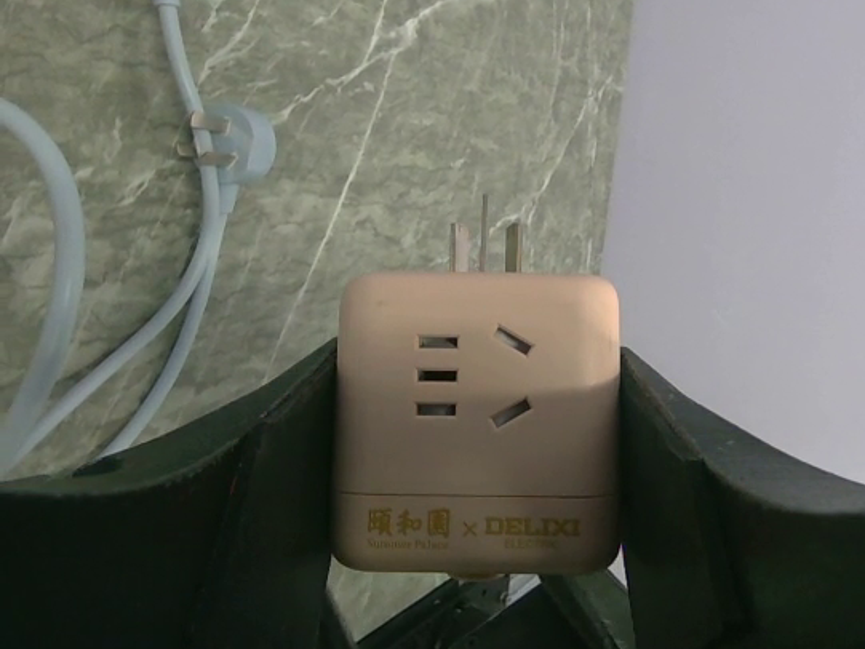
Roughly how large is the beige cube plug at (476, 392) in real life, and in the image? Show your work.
Real size: about 5.6 cm
Endpoints: (475, 577), (478, 272)
Size in pixels = sqrt((478 - 475)^2 + (577 - 272)^2) = 305 px
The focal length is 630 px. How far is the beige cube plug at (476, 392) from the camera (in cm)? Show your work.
Distance from the camera = focal length * real size / size in pixels = 630 * 5.6 / 305 = 11.6 cm
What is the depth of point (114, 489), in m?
0.06
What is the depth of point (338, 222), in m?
0.38
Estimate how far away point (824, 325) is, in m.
0.64
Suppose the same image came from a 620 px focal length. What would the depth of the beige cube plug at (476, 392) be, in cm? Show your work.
Distance from the camera = focal length * real size / size in pixels = 620 * 5.6 / 305 = 11.4 cm
